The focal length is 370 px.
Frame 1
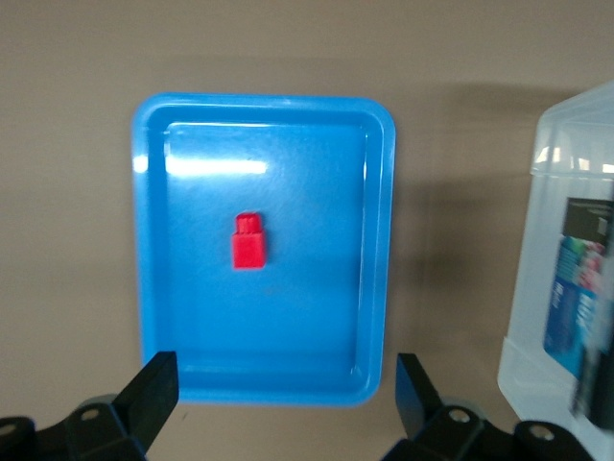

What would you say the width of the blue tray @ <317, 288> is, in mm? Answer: 265
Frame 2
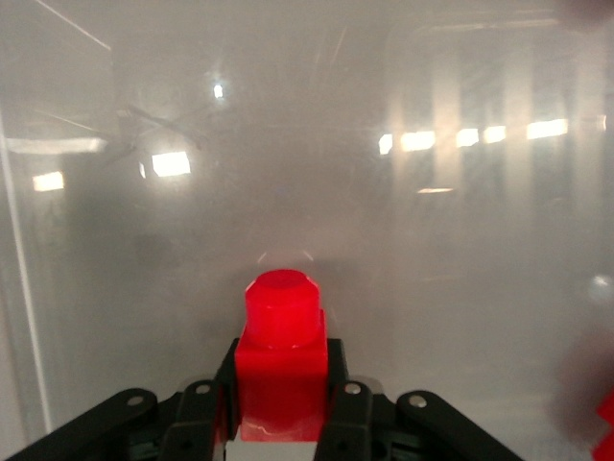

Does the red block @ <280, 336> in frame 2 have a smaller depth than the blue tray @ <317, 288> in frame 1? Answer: Yes
